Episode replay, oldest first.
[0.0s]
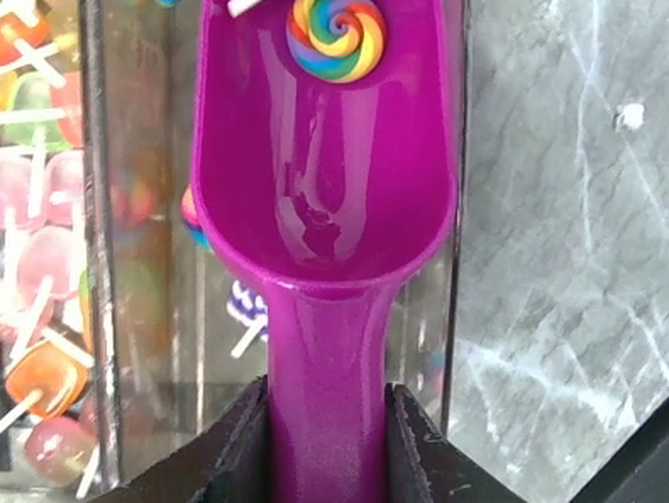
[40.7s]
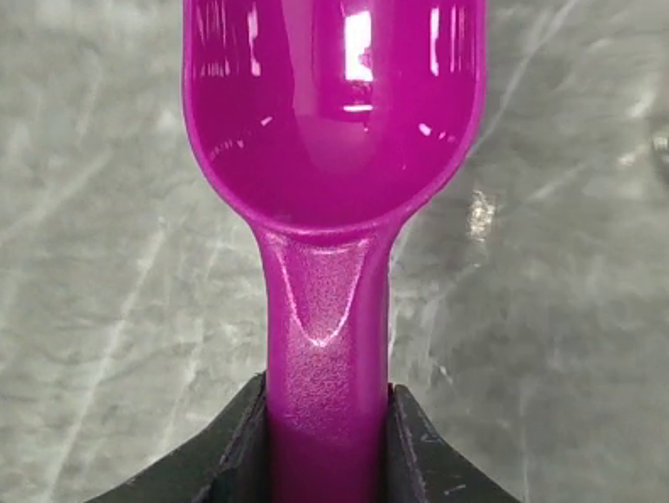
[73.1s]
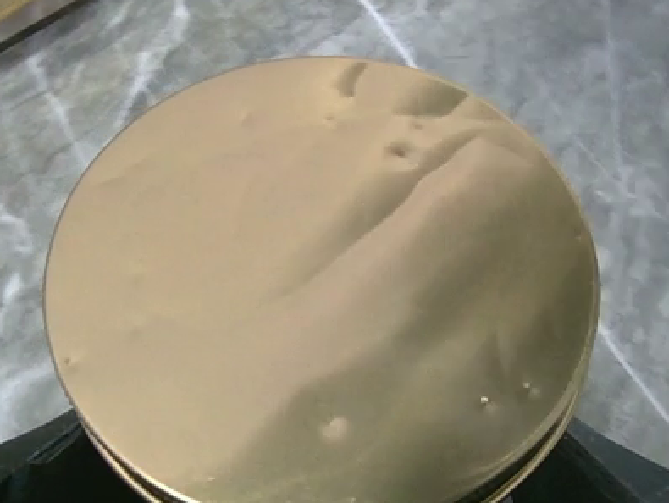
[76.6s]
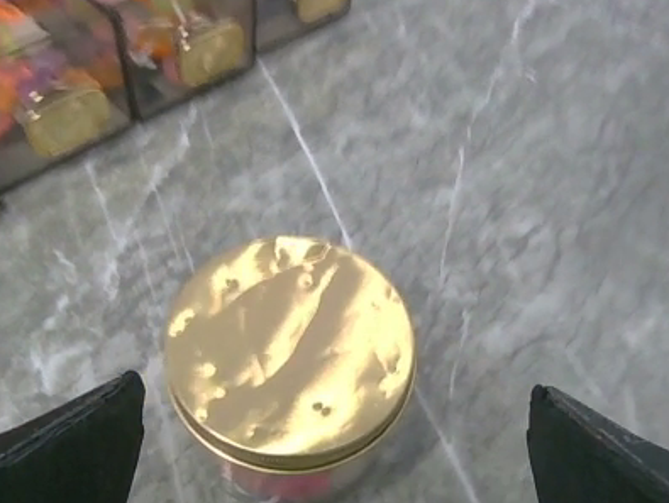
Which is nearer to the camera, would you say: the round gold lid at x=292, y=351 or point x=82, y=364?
the round gold lid at x=292, y=351

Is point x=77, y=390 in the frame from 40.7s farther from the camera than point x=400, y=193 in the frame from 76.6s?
no

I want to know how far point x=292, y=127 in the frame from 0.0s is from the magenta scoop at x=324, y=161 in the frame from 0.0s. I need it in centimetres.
approx. 1.1 centimetres

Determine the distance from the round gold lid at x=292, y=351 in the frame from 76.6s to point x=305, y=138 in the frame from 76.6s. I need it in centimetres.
approx. 17.5 centimetres

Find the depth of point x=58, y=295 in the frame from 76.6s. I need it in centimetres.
approx. 29.1 centimetres

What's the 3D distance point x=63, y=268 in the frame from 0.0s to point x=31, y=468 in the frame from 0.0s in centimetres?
approx. 7.2 centimetres

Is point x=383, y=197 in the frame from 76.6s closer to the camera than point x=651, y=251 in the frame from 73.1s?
no

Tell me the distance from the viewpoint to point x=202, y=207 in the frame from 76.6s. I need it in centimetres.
approx. 32.7 centimetres

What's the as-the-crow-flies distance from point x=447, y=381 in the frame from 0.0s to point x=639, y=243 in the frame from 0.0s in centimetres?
approx. 7.6 centimetres

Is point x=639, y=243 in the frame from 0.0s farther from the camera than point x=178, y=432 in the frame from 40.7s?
no

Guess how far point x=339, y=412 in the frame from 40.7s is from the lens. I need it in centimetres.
approx. 11.6 centimetres

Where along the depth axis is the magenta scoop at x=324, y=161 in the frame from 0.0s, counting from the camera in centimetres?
approx. 15.9 centimetres

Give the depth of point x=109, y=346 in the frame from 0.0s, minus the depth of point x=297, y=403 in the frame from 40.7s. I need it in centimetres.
3.8 centimetres

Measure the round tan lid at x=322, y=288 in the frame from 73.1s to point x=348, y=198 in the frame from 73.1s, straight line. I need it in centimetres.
approx. 1.6 centimetres

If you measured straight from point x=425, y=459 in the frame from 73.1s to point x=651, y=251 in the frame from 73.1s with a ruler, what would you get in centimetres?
approx. 13.1 centimetres

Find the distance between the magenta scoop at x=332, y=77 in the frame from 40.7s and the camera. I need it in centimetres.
approx. 14.1 centimetres

